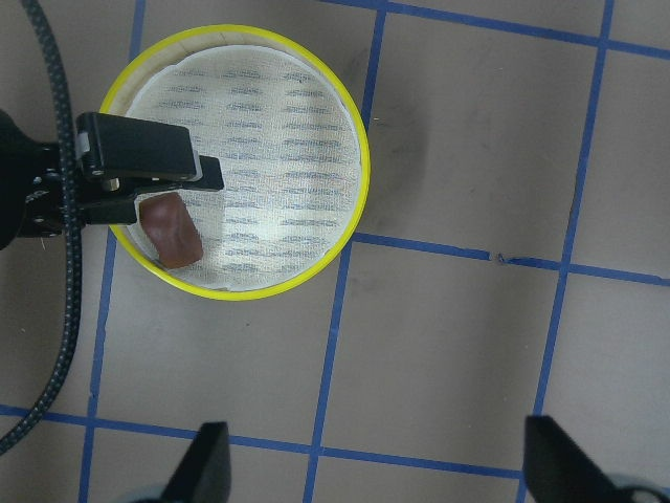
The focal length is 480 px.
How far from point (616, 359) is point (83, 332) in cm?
58.1

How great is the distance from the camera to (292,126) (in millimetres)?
416

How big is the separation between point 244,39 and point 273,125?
7.1 cm

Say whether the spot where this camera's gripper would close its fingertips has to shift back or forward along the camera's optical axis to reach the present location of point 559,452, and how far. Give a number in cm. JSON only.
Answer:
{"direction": "back", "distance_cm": 3.7}

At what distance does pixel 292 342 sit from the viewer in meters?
0.522

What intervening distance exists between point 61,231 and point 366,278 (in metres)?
0.301

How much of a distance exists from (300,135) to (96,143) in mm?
213

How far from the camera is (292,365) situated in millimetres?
524

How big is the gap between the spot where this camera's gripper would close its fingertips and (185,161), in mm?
176

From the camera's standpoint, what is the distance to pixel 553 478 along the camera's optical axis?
0.126 meters

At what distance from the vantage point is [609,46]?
50.7 cm

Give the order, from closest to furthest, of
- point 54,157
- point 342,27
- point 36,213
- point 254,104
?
point 54,157 → point 36,213 → point 254,104 → point 342,27

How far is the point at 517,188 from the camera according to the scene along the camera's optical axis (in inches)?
20.32

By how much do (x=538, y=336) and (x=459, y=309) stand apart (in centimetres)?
9.4

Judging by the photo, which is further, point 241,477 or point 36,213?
point 241,477

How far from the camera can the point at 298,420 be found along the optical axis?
1.737 feet

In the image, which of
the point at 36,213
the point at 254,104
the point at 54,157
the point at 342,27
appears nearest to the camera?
the point at 54,157

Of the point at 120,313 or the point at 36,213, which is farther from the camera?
the point at 120,313

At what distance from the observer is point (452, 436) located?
0.537 metres

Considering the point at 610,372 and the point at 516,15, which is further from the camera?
the point at 610,372

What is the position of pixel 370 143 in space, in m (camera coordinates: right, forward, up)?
(0.030, 0.507, 0.110)

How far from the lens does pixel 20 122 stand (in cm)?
49.2

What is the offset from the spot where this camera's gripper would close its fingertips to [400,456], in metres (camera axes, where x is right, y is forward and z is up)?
(0.055, 0.377, -0.171)

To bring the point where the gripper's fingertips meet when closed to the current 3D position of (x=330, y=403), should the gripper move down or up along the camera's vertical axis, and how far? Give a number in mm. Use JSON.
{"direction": "down", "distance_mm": 110}

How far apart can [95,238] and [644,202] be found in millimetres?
586

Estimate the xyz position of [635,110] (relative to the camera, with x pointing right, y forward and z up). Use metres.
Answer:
(0.314, 0.513, 0.147)

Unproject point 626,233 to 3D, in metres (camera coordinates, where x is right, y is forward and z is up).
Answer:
(0.310, 0.524, 0.016)
